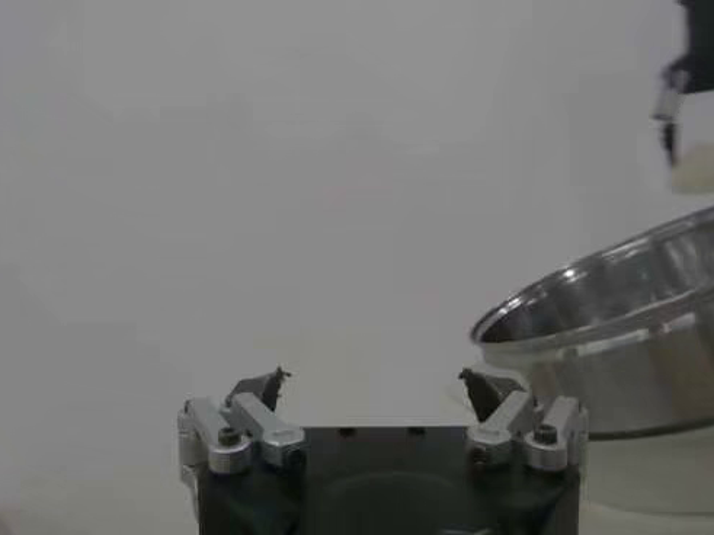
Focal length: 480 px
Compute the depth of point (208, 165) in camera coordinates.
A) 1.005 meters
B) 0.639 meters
B)

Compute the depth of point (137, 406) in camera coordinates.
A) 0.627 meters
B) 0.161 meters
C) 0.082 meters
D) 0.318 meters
A)

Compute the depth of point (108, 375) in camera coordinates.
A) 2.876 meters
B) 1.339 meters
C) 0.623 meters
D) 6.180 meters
C)

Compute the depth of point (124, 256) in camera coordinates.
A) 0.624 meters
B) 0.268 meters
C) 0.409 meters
A)

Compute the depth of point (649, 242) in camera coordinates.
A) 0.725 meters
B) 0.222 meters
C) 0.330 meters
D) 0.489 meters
D)

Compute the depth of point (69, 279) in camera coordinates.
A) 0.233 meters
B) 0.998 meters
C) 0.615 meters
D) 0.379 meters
C)

